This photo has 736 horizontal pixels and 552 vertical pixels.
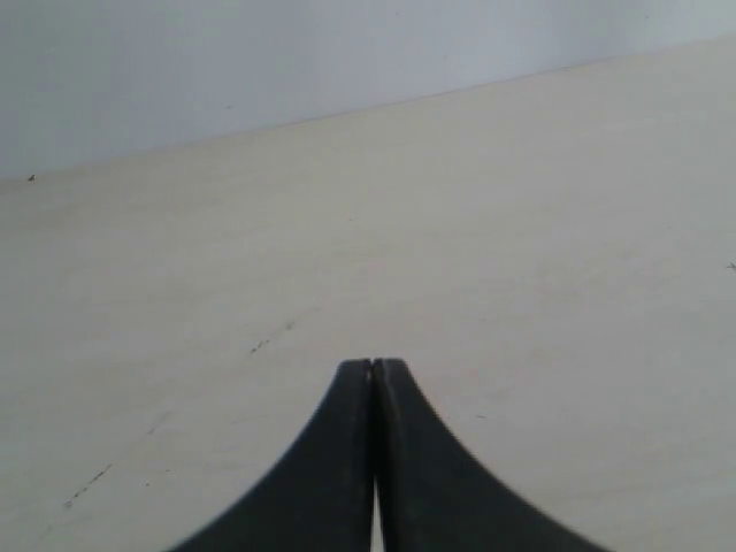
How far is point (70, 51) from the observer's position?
1.959 ft

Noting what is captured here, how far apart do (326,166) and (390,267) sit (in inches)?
7.36

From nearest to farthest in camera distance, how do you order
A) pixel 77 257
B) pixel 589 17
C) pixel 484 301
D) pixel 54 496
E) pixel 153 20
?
1. pixel 54 496
2. pixel 484 301
3. pixel 77 257
4. pixel 153 20
5. pixel 589 17

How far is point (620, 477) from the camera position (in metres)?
0.275

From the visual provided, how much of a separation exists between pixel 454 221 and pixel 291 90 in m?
0.296

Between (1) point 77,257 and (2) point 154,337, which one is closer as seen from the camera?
(2) point 154,337

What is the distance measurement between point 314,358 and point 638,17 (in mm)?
591

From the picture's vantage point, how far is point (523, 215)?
460mm

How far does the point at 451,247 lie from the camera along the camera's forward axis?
0.439m

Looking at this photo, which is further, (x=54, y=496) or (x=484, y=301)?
(x=484, y=301)

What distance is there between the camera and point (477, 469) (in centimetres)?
7.6

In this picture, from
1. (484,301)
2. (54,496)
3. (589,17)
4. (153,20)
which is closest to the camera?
(54,496)

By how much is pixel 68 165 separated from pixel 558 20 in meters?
0.596

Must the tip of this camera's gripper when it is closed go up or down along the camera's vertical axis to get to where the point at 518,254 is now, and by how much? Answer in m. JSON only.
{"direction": "up", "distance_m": 0.029}

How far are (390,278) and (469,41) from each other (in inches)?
14.61

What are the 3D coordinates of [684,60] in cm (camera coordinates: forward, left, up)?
(67.2, -37.5, 22.3)

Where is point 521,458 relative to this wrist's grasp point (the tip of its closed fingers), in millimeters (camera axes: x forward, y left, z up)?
(171, -78, -74)

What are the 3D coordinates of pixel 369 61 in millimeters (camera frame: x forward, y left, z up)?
(651, -5, 217)

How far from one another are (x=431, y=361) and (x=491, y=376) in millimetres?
37

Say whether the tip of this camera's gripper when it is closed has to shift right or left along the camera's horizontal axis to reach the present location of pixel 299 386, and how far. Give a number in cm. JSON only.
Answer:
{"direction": "left", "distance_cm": 4.2}

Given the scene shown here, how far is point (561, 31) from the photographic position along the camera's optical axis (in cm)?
67.3

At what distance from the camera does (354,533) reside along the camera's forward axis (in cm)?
6.1

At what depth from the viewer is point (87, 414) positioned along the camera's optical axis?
352 millimetres

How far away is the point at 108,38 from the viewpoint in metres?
0.595

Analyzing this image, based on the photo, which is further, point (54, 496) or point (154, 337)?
point (154, 337)

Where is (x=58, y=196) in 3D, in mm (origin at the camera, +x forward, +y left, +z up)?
(601, 324, 57)

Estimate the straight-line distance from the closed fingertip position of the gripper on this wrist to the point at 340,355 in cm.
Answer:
24.7
